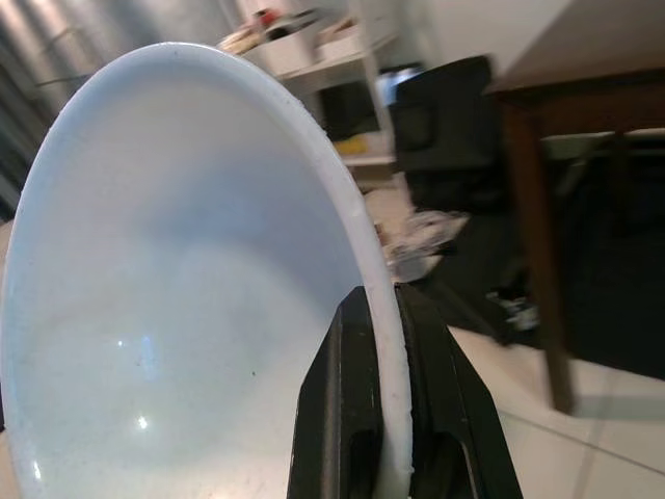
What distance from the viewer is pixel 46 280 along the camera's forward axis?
0.15 m

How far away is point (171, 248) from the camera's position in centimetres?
14.7

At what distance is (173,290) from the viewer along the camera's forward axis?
147 mm

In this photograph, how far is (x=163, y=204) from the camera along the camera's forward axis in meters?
0.14

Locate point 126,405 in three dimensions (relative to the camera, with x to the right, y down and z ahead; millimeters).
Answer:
(-74, 58, 151)

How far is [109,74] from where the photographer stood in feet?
0.36

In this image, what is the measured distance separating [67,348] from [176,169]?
8.1cm

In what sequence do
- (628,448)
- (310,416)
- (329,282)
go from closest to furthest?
1. (310,416)
2. (329,282)
3. (628,448)

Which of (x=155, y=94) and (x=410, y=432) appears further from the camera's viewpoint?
(x=155, y=94)

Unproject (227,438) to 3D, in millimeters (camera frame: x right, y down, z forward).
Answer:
(-34, 62, 135)

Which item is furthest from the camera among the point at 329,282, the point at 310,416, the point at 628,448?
the point at 628,448

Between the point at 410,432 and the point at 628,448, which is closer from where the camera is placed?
the point at 410,432

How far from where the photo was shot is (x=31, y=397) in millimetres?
151

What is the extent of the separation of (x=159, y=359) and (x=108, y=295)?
3.0cm

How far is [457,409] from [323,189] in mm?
41

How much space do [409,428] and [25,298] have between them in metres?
0.15

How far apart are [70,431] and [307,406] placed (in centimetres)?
12.8

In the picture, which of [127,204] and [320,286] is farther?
[127,204]

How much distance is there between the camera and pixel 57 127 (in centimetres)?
12.8

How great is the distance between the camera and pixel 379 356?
0.07m

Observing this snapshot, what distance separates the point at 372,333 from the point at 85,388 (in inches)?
5.08

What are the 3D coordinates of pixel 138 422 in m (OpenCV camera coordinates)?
(-0.069, 0.064, 0.150)

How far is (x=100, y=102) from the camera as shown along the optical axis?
117 millimetres
